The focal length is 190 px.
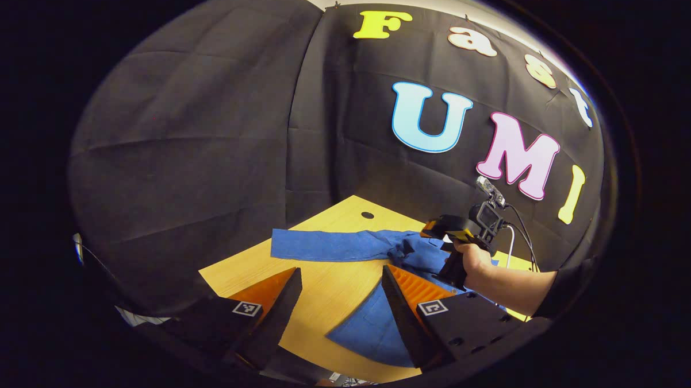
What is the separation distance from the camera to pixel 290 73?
0.650m

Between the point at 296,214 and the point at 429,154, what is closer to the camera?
the point at 429,154

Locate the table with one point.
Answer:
(317, 282)

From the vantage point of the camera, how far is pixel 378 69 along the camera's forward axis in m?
0.614

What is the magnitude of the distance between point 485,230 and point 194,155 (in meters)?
0.843

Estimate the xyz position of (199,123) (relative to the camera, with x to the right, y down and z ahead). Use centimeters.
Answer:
(-51.3, -28.6, 45.1)

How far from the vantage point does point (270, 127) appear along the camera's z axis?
2.333 ft

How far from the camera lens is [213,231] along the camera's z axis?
63.4 centimetres

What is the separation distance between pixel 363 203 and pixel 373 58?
759 mm

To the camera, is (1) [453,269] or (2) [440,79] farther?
(2) [440,79]

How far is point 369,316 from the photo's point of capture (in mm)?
265

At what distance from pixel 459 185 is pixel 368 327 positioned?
2.209 ft

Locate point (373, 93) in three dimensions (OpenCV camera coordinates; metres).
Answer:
(0.122, -0.484, 0.668)

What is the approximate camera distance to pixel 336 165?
853mm

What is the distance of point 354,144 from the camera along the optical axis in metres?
0.778

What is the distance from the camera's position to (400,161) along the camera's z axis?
72.6 cm

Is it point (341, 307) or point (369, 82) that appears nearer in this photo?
point (341, 307)

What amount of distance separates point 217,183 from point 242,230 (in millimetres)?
300
